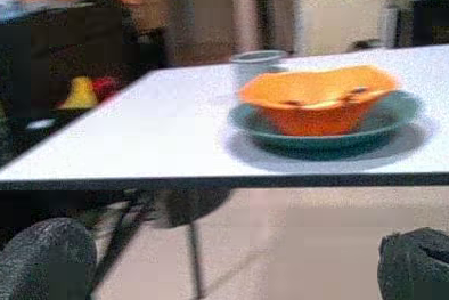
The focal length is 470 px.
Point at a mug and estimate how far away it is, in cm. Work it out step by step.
Location: (249, 65)
Edges: (233, 73), (281, 61)
Size in the image = sqrt((281 - 233)**2 + (73 - 61)**2) = 49 px
Real size ~ 7.6 cm
Distance from the camera = focal length * real size / size in the image = 470 * 7.6 / 49 = 72.9 cm
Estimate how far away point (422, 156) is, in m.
0.466
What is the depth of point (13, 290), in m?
0.067
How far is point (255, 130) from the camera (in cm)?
54.7
